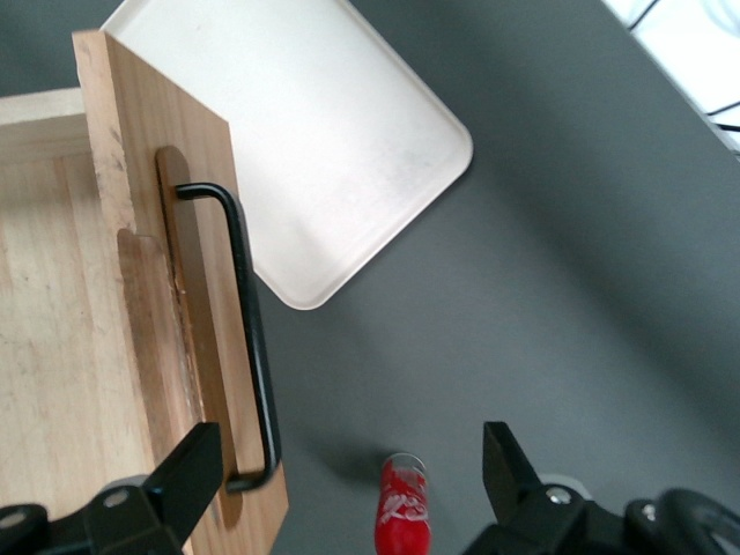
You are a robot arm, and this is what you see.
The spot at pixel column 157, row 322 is 32 cm above the tabletop.
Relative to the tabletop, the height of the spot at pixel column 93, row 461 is 21 cm.
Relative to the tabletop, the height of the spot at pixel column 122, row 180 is 32 cm.
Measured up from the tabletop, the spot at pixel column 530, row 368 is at 0 cm.
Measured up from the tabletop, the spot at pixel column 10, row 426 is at 21 cm.
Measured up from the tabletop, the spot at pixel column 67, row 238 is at 22 cm.
